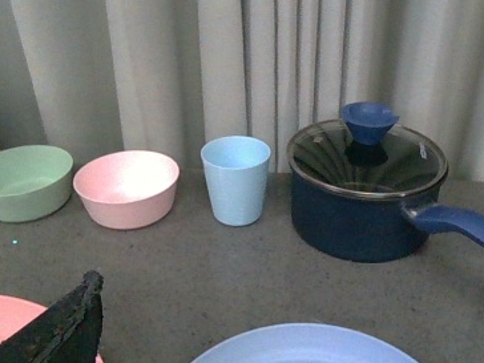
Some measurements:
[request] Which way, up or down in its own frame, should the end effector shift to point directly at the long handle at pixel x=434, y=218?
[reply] down
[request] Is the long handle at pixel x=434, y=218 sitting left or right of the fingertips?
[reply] right
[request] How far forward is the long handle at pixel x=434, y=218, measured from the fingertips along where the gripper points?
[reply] 31.6 cm
